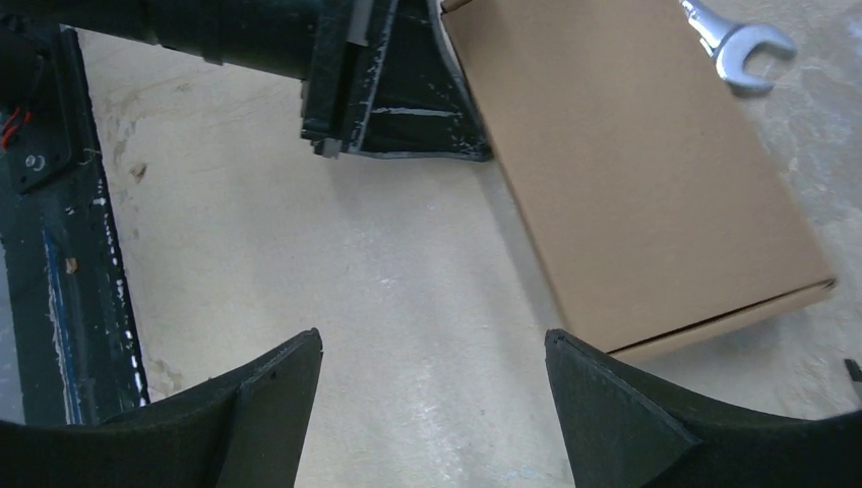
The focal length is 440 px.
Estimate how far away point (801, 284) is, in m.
0.154
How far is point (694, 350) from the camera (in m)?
0.207
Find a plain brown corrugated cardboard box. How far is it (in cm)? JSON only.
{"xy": [680, 256], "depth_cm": 16.8}
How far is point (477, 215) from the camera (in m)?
0.249
